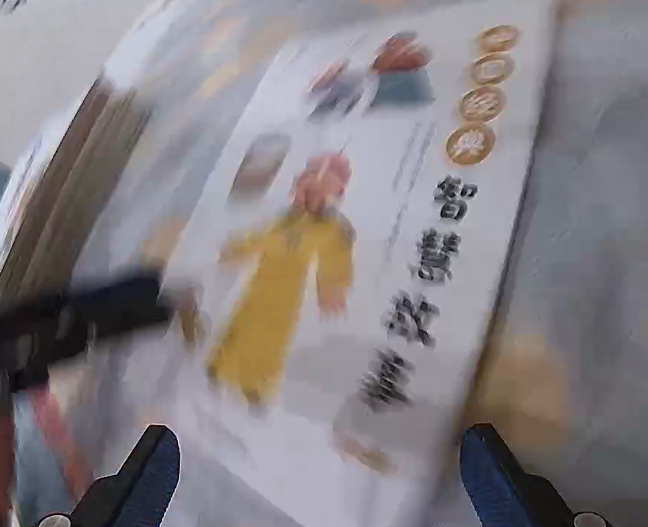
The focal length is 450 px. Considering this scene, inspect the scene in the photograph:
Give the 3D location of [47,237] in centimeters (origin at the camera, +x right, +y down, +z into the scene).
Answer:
(-22.6, -2.7, 32.4)

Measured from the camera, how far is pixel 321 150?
0.628ft

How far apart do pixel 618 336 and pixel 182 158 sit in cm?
25.5

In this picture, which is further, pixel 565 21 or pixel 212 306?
pixel 212 306

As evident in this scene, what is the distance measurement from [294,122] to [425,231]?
4.10 inches

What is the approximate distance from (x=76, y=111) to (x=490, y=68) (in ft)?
1.09

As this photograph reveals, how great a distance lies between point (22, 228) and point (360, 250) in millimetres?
298

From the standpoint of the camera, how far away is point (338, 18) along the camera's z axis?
24.2cm

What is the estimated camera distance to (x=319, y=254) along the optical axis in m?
0.16

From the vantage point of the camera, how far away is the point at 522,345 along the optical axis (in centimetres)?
10.7

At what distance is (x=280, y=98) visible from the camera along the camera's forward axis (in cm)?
23.4

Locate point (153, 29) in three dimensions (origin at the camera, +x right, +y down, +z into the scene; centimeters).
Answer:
(-25.3, -36.2, 59.1)

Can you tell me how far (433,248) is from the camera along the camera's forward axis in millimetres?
137

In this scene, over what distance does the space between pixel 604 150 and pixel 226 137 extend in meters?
0.20

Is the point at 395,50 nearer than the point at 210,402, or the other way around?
the point at 210,402

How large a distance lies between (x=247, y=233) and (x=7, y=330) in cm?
13.5

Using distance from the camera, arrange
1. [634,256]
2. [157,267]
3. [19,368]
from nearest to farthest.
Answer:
[634,256]
[19,368]
[157,267]

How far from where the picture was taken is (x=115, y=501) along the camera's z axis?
0.07 m

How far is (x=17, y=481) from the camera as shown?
258mm

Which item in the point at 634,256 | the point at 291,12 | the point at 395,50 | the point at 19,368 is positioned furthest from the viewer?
the point at 291,12

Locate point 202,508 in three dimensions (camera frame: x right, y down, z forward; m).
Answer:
(-0.045, 0.089, 0.146)

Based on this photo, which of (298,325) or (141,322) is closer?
(298,325)

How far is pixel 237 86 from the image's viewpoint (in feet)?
0.90
